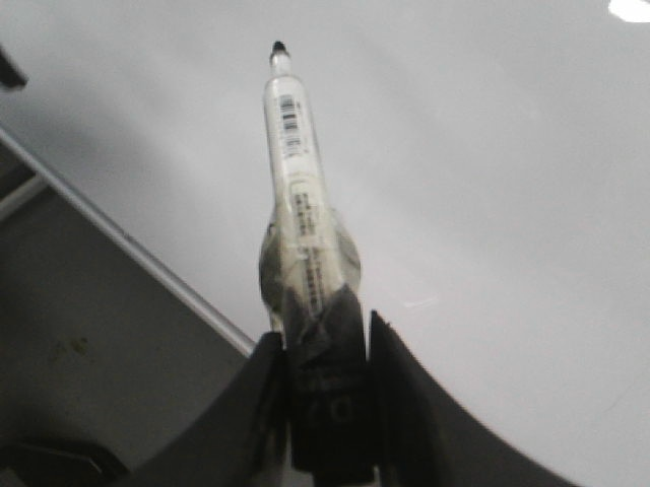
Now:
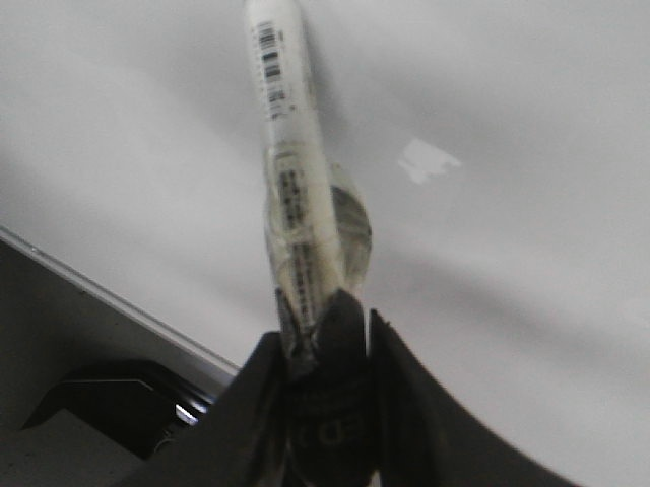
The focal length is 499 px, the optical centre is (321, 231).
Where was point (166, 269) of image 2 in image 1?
[248, 256]
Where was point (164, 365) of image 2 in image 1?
[114, 454]
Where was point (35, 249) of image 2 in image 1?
[126, 242]
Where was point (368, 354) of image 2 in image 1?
on the gripper
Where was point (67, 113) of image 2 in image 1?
[233, 124]
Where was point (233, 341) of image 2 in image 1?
hidden
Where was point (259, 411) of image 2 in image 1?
on the gripper
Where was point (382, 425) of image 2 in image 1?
on the gripper
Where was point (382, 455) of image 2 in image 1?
on the gripper
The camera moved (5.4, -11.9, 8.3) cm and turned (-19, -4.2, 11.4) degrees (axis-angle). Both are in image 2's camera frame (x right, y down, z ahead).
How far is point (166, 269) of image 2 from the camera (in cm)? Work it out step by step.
In image 1: (248, 256)
Lens distortion: small
Without the rotation = (248, 256) rotated by (19, 4.2, -11.4) degrees = (273, 99)
Shift in y = 99 - 269 = -170 px
Pixels from centre = 99 - 231 = -132 px
Depth = (focal length * move down - pixels from centre * move ahead) / shift = (499 * (-11.9) - (-132) * 8.3) / (-170) = (-5938.1 - (-1095.6)) / (-170) = -4842.5 / (-170) = 28.5 cm
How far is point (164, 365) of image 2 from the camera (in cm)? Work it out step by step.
In image 1: (114, 454)
Lens distortion: small
Without the rotation = (114, 454) rotated by (19, 4.2, -11.4) degrees = (199, 301)
Shift in y = 301 - 365 = -64 px
Pixels from centre = 301 - 231 = 70 px
Depth = (focal length * move down - pixels from centre * move ahead) / shift = (499 * (-11.9) - 70 * 8.3) / (-64) = (-5938.1 - 581) / (-64) = -6519.1 / (-64) = 101.9 cm
